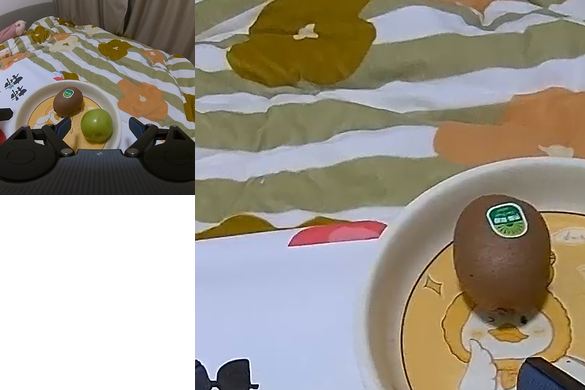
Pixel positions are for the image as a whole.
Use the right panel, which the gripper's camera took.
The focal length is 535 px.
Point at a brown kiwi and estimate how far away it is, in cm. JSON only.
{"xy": [503, 253], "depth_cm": 23.8}
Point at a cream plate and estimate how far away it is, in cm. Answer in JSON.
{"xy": [391, 343], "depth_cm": 24.3}
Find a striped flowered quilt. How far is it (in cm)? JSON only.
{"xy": [298, 85], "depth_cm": 77.6}
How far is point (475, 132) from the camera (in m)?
0.635
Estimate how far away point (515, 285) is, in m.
0.237
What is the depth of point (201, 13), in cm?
95.1
